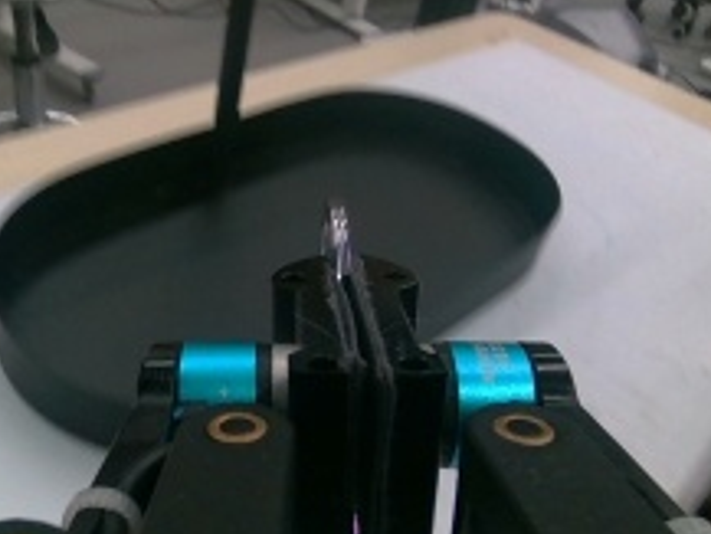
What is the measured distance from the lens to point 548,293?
0.361m

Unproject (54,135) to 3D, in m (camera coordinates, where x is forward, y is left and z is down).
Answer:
(0.407, 0.178, -0.077)

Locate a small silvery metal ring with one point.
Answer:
[335,227]

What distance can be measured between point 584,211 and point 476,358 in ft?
1.187

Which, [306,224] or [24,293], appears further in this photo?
[306,224]

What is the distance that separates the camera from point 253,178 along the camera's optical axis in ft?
1.251

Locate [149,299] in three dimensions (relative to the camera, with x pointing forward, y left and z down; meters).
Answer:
(0.295, 0.088, 0.014)

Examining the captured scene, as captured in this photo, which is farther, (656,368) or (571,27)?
(571,27)

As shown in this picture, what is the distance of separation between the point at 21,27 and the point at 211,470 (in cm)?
113.6

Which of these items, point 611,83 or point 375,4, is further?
point 375,4

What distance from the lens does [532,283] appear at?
1.195ft

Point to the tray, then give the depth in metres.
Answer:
(73, 270), 0.298 metres

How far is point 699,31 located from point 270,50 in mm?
1812

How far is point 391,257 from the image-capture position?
0.355m

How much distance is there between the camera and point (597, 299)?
0.364 metres

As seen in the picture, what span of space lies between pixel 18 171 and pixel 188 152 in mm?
104

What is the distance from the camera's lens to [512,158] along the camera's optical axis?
16.09 inches

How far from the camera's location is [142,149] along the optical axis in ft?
1.065

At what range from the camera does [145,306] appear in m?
0.292
